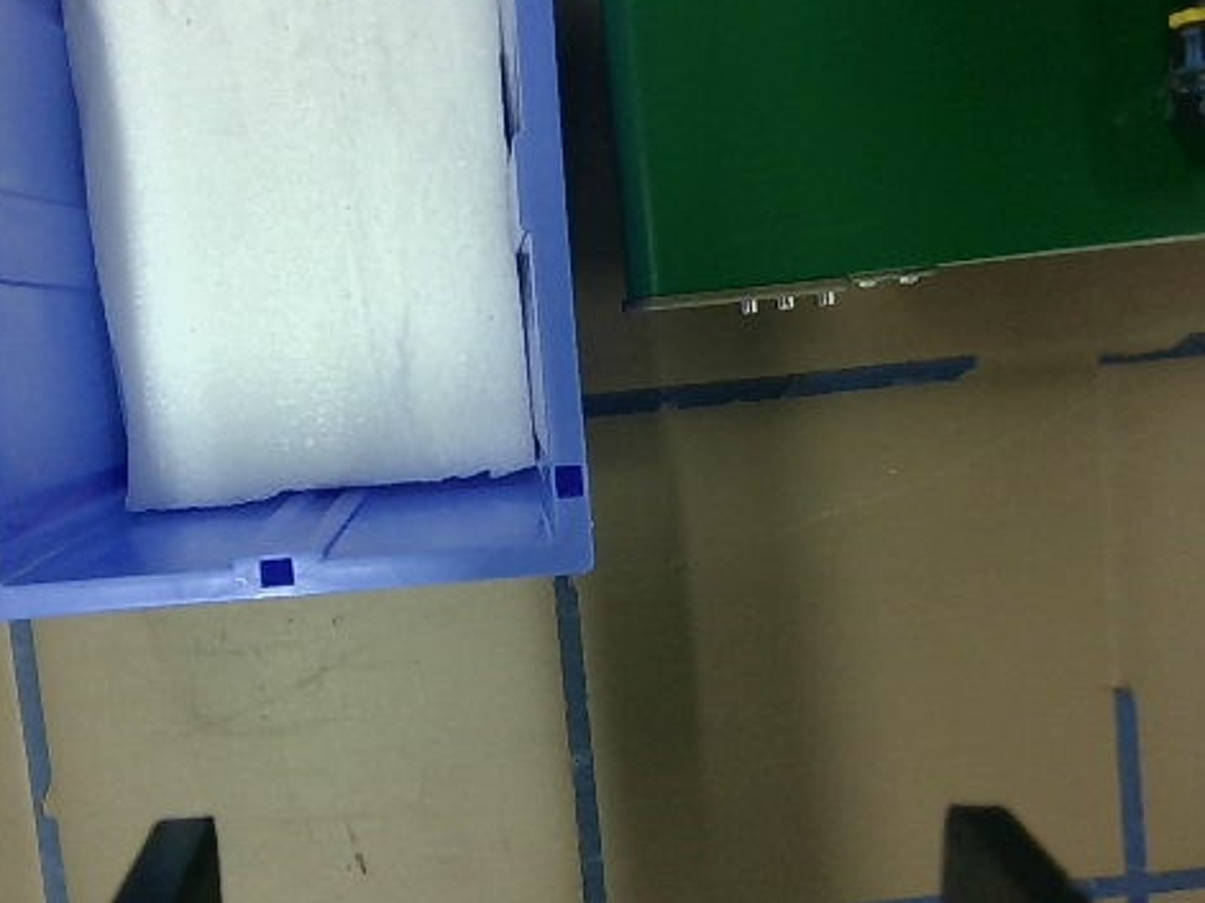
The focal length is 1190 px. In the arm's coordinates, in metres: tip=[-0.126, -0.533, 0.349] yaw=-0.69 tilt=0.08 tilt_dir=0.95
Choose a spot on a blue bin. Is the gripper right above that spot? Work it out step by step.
Blue bin: pixel (49, 535)
Where the gripper would land: (529, 573)
Gap right in the image ~ -0.168 m
Gap up in the image ~ 0.010 m
Image right, in the arm's axes = (cos(yaw), sin(yaw)) = (cos(-0.69), sin(-0.69)) = (0.771, -0.637)
Image up, in the arm's axes = (-sin(yaw), cos(yaw)) = (0.637, 0.771)
Move = gap right * image right + gap up * image up = -0.168 * (0.771, -0.637) + 0.010 * (0.637, 0.771) = (-0.123, 0.115) m
Target = tip + move = (-0.126, -0.533) + (-0.123, 0.115) = (-0.249, -0.418) m
Length of the move = sqrt((-0.123)**2 + 0.115**2) = 0.168 m
Lined up (within 0.02 m)? 0.168 >= 0.02, so no
